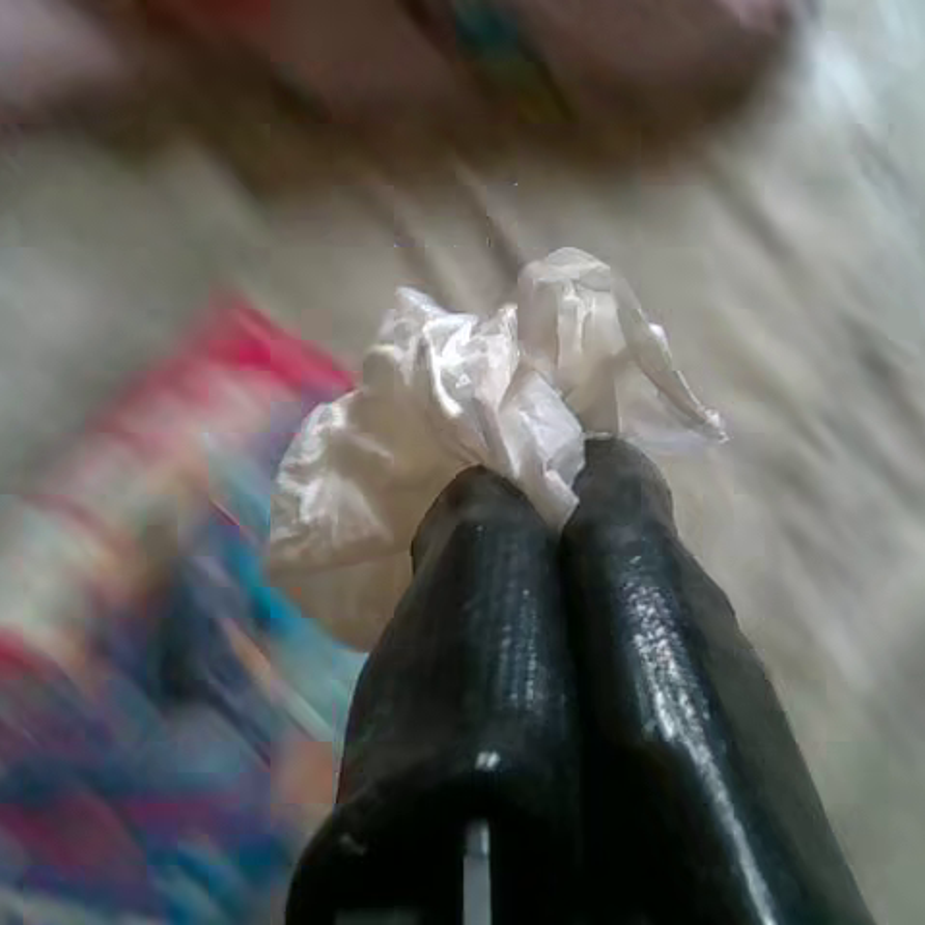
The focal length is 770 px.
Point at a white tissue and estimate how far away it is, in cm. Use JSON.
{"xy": [429, 404], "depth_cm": 9.6}
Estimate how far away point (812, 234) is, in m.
0.334
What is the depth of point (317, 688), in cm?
22.7
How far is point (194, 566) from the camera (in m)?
0.242
